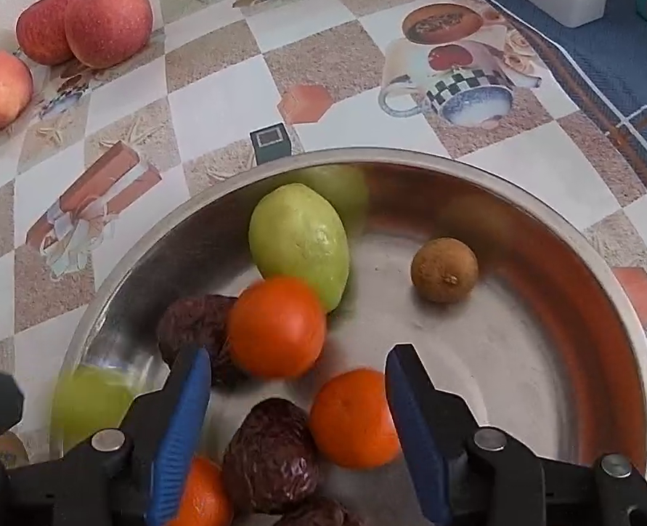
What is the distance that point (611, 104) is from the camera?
0.201 meters

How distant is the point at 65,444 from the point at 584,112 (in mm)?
300

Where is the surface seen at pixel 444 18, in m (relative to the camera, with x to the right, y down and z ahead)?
(0.079, -0.153, 0.245)

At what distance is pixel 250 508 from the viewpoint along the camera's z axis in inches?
5.48

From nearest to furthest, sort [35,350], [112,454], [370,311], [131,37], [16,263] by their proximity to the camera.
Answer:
[112,454]
[370,311]
[35,350]
[16,263]
[131,37]

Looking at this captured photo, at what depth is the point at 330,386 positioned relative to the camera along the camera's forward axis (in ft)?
0.498

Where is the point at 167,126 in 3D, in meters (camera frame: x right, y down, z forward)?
(-0.095, -0.083, 0.252)

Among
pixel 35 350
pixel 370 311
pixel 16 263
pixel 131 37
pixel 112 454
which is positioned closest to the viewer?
pixel 112 454

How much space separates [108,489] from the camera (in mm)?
63

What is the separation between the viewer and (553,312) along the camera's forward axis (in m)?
0.160

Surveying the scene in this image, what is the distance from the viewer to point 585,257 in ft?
0.478

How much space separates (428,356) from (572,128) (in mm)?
144

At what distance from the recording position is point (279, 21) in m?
0.275

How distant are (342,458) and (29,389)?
178 millimetres

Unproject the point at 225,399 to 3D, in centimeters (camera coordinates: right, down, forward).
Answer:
(-4.1, 5.9, 18.2)

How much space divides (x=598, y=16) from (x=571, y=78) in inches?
3.72

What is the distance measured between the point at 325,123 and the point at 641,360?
0.191 m

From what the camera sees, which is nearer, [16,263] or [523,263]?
[523,263]

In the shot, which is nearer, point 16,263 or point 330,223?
point 330,223

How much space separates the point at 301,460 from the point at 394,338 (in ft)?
0.213

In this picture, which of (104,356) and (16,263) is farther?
(16,263)

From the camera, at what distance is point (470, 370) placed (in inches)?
6.66

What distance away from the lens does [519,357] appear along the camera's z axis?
0.541 feet
